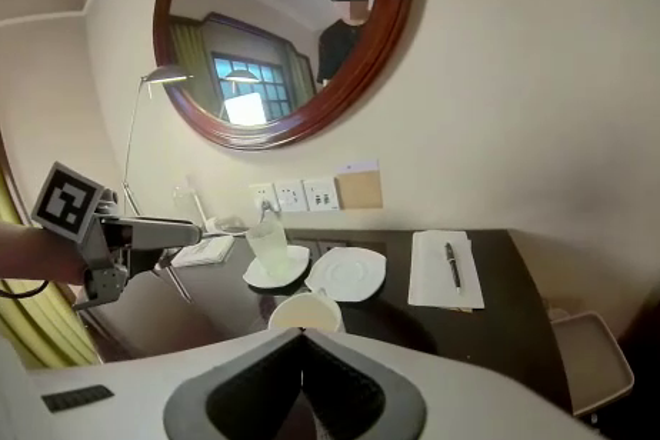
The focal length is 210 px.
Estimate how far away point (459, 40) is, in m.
0.274
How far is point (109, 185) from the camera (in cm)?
99.8
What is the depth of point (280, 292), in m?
0.402
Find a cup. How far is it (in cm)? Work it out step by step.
Location: (302, 312)
Endpoints: (275, 308), (340, 311)
Size in pixels = sqrt((340 - 275)^2 + (311 - 308)^2) = 65 px
Actual size ≈ 7.6 cm
Distance = focal length * actual size / size in pixels = 210 * 7.6 / 65 = 24.6 cm
